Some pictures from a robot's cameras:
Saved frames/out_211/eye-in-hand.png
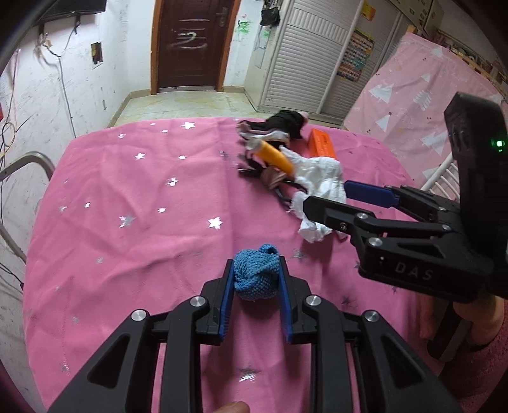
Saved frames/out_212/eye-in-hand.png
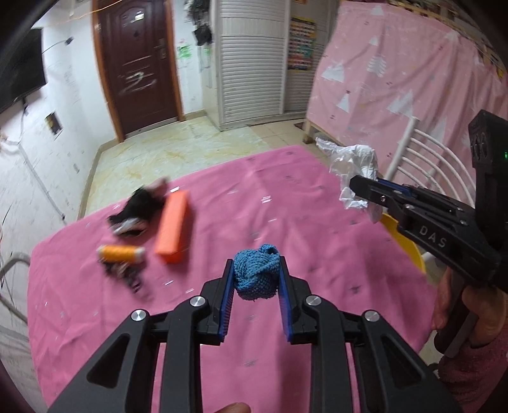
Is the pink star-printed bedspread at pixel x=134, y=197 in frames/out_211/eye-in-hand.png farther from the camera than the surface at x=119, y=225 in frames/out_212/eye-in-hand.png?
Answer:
no
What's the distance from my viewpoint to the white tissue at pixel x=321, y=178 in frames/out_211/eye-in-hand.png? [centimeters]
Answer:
15.8 centimeters
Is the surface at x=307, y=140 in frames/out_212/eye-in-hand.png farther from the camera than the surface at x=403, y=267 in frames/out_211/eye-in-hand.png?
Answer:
yes
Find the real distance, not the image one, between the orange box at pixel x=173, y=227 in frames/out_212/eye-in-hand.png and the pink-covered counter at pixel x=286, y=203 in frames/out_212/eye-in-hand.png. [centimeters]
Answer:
14.6 centimeters
